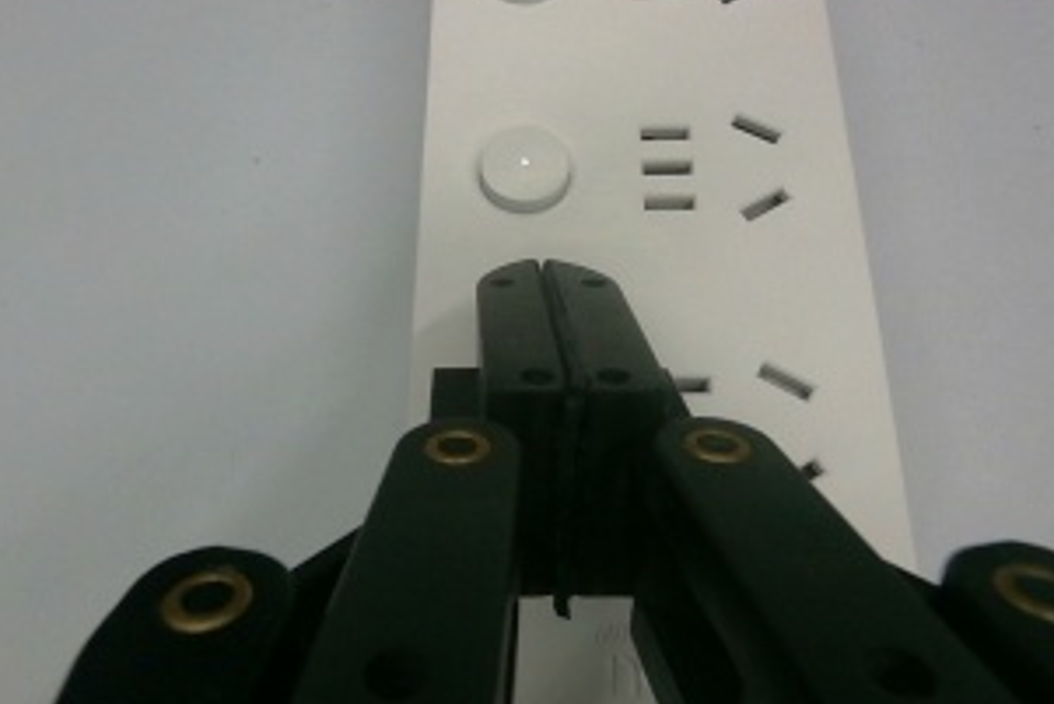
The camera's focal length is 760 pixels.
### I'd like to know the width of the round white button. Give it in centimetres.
1.5

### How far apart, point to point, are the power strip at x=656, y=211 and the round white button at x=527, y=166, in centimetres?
2.2

